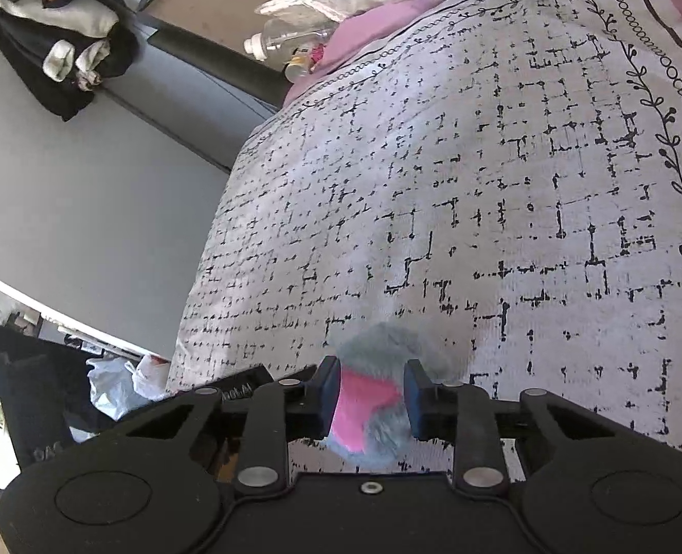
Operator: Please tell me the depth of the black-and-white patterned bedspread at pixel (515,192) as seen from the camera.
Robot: The depth is 23.8 cm.
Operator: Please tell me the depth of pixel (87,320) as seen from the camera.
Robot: The depth is 121.6 cm.
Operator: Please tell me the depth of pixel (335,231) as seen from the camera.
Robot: The depth is 38.3 cm.
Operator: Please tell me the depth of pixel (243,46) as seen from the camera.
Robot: The depth is 74.8 cm.
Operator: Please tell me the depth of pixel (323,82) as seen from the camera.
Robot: The depth is 56.2 cm.
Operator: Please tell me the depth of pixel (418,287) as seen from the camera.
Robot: The depth is 27.1 cm.
